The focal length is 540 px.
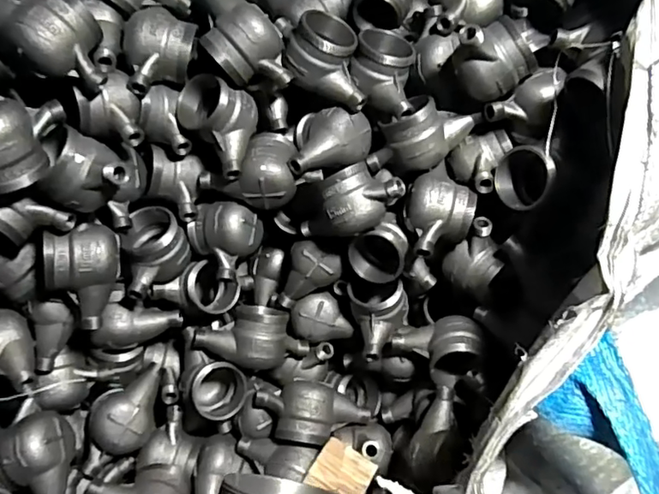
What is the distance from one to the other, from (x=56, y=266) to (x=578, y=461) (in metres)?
0.597

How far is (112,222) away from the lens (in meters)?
0.703

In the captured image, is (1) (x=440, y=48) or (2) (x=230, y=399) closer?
(1) (x=440, y=48)

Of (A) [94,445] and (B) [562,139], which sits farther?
(A) [94,445]

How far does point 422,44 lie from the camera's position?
2.300 ft

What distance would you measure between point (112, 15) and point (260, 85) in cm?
19.8

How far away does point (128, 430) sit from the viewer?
0.735 m

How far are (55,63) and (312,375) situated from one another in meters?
0.534

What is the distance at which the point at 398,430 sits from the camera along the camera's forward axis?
0.792 meters

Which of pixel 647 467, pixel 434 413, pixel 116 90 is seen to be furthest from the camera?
pixel 434 413

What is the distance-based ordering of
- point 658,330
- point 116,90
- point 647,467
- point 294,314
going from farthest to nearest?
point 294,314
point 116,90
point 658,330
point 647,467

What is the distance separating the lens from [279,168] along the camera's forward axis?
694 mm

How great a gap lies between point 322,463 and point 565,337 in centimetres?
39.1

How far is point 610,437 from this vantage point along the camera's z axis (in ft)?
1.427

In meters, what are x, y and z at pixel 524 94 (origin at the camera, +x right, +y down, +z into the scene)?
(0.244, -0.192, 0.672)

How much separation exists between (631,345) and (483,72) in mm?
343

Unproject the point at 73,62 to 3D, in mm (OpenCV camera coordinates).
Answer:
(-280, -202, 586)

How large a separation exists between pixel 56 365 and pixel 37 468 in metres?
0.137

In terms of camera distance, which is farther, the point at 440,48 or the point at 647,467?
the point at 440,48

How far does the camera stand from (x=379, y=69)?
0.693 meters

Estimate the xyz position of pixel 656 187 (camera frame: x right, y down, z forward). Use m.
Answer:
(0.294, -0.054, 0.485)

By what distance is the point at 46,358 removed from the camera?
0.707 m

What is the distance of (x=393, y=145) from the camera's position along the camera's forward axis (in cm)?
69.9
